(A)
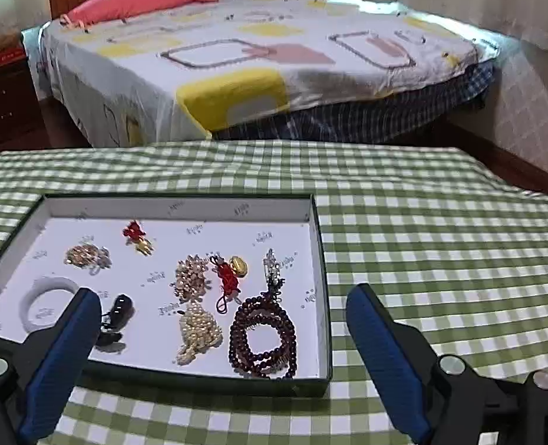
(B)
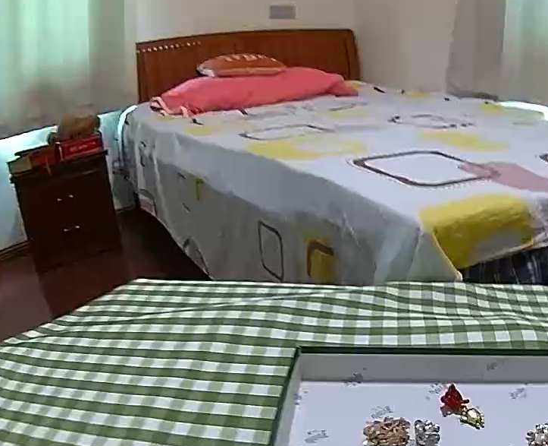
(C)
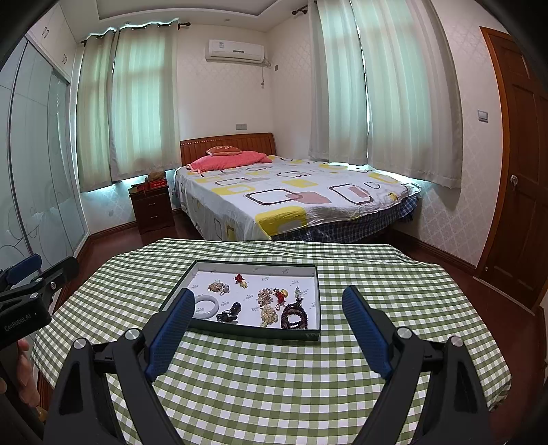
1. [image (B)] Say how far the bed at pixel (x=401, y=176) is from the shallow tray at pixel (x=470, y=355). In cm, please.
44.4 cm
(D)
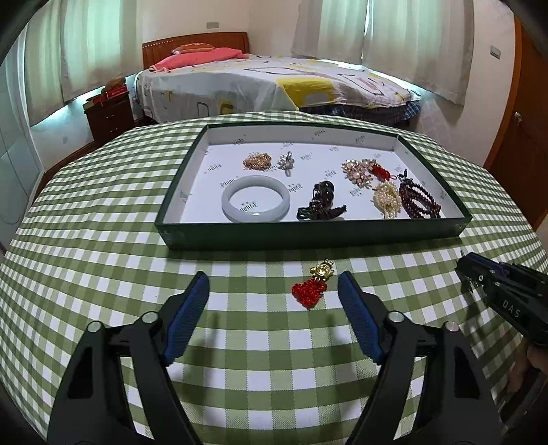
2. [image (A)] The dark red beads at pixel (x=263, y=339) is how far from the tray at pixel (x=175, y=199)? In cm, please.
18.8 cm
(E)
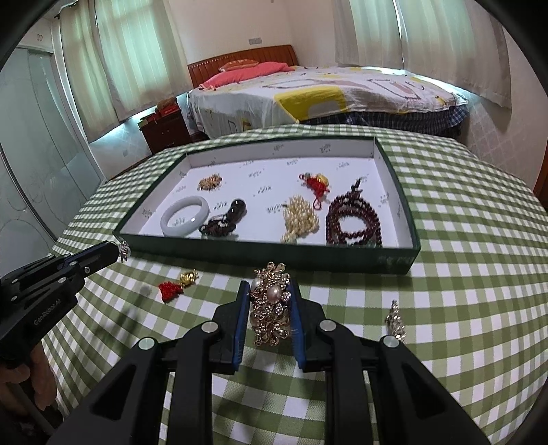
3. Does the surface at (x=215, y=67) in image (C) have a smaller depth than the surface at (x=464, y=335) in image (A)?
No
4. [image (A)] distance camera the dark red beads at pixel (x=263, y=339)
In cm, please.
28.7 cm
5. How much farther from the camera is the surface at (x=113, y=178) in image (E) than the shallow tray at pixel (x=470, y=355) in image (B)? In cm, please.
165.8 cm
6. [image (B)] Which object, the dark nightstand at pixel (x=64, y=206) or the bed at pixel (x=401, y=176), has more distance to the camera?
The dark nightstand
